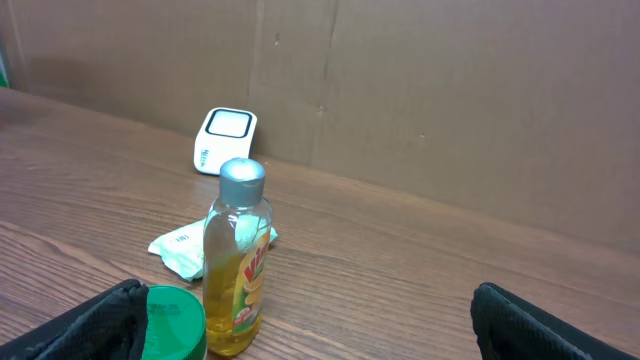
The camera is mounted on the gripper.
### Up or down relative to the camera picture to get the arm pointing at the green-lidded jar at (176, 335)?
down

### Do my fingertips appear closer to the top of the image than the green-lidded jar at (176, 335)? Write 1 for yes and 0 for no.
1

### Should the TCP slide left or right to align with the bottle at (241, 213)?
left

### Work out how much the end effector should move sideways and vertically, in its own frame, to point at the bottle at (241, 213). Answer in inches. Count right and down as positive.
(-2.1, 1.7)

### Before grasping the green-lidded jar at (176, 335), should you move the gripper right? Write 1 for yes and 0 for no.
0

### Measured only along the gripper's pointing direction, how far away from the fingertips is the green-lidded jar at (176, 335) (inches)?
2.4

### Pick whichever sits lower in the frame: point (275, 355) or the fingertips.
point (275, 355)

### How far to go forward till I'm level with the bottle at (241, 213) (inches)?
4.8

